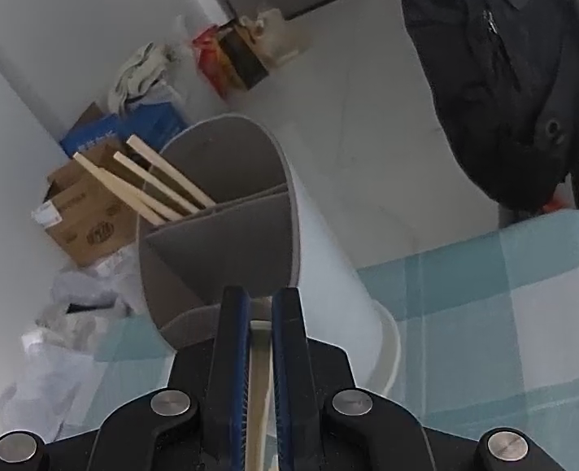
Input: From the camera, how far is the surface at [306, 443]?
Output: 77 millimetres
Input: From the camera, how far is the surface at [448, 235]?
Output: 940 millimetres
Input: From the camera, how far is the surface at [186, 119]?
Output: 1577 millimetres
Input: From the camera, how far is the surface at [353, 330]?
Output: 273 millimetres
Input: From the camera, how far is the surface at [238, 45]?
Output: 1916 millimetres
